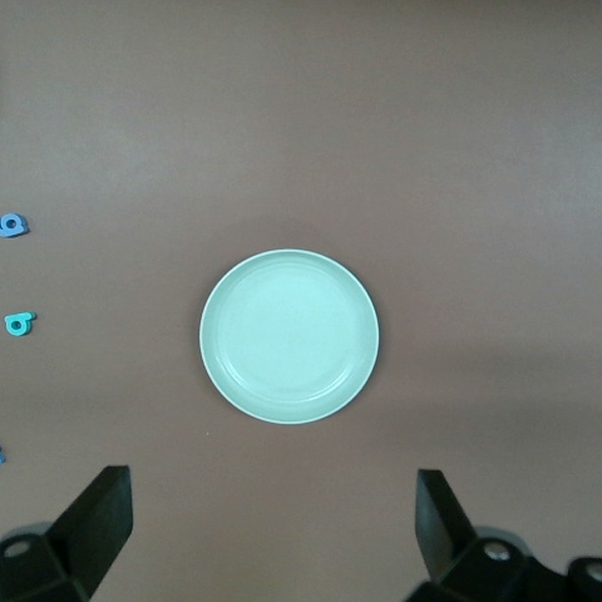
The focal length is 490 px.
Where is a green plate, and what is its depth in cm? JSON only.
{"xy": [289, 335], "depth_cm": 55.9}
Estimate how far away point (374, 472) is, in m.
0.587
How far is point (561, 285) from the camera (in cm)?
55.4
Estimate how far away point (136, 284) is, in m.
0.557
